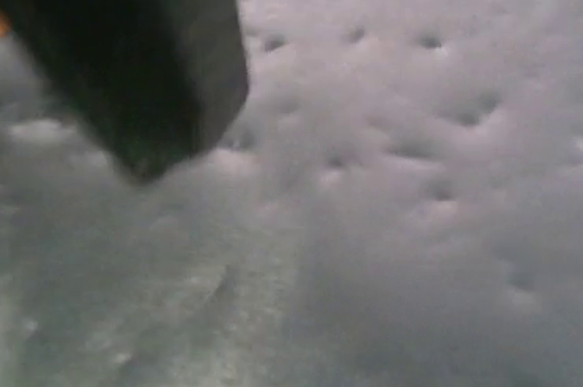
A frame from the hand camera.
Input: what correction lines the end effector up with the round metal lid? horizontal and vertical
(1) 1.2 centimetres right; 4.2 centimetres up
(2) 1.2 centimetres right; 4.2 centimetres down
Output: (1)
